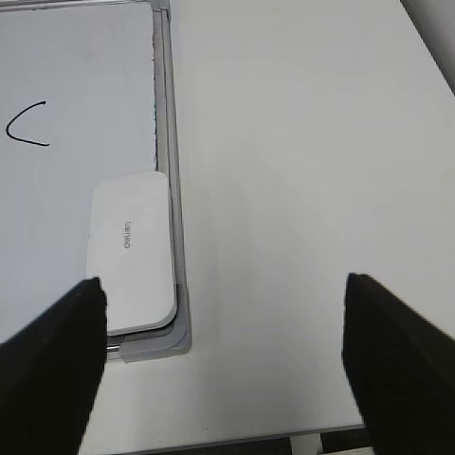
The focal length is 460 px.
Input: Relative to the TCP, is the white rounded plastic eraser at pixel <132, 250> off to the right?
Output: No.
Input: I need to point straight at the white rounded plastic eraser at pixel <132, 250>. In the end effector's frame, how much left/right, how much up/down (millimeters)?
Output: It's 62 mm left and 91 mm down.
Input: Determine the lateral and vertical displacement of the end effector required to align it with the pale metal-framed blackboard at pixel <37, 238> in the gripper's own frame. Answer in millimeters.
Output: Move the gripper 147 mm left and 105 mm down.
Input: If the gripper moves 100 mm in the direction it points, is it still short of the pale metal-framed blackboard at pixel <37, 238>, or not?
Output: Yes.
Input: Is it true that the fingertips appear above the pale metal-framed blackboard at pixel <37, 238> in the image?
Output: No.
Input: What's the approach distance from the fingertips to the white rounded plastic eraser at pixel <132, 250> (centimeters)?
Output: Roughly 19.3 cm ahead of the tips.
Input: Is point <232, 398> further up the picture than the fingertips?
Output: No.
